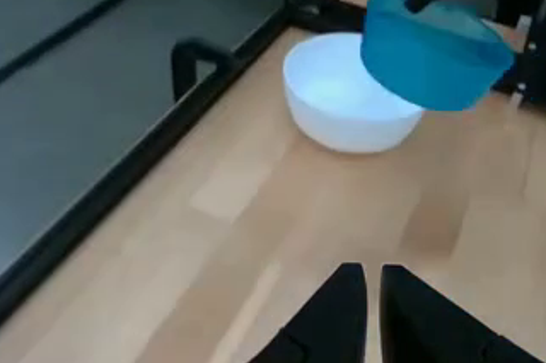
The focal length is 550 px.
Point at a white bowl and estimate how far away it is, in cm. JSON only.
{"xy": [340, 123], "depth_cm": 53.8}
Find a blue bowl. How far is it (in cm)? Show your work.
Position in the image: (435, 55)
Edge pixels: (364, 34), (500, 74)
Apparent size = √((500 - 364)² + (74 - 34)²) = 142 px
True size ≈ 10.4 cm
Depth = focal length · true size / apparent size = 550 · 10.4 / 142 = 40.3 cm
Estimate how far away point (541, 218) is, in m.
0.54
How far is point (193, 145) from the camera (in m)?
0.56
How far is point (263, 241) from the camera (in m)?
0.48
